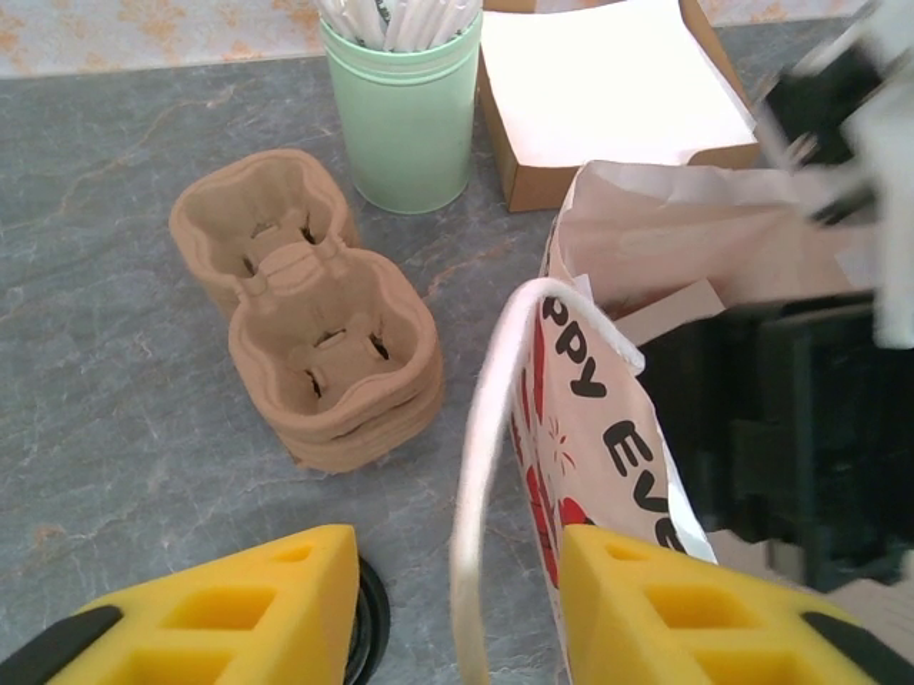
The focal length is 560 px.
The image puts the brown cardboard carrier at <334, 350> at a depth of 35 centimeters.
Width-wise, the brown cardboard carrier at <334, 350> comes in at 10 centimeters.
